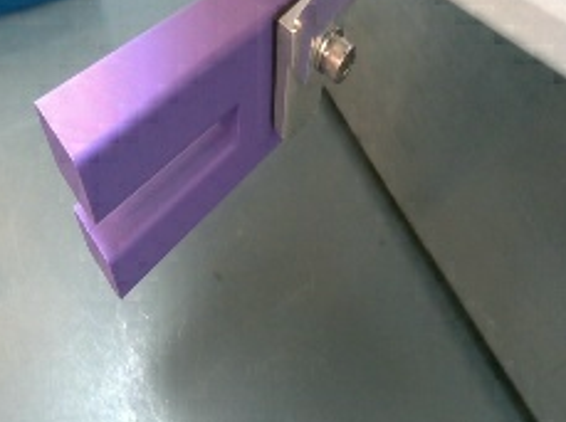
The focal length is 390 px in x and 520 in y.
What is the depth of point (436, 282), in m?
0.209
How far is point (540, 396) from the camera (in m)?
0.171
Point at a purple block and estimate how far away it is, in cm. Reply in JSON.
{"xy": [149, 136], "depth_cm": 10.4}
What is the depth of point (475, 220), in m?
0.195
